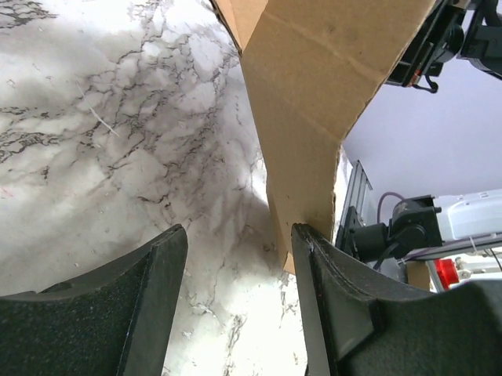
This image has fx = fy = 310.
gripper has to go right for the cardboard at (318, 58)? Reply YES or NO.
YES

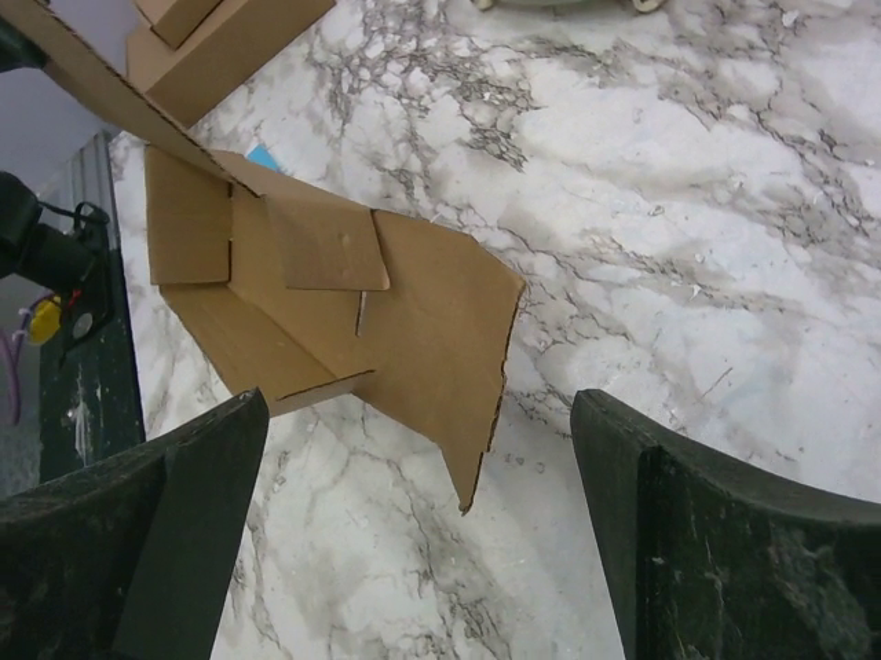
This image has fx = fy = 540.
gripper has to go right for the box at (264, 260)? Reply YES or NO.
NO

